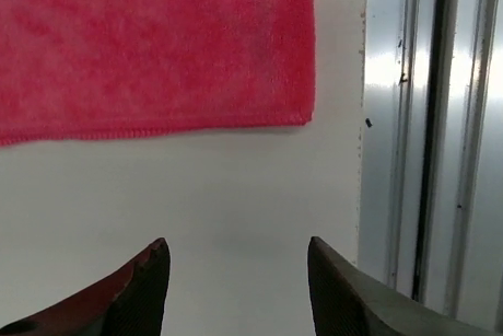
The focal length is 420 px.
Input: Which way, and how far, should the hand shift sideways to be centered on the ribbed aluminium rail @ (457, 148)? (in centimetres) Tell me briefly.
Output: Estimate: 12.2 cm right.
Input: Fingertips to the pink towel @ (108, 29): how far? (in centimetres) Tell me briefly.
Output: Close to 16.6 cm.
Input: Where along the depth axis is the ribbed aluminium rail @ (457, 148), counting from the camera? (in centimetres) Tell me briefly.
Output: Somewhere near 23.5 cm.
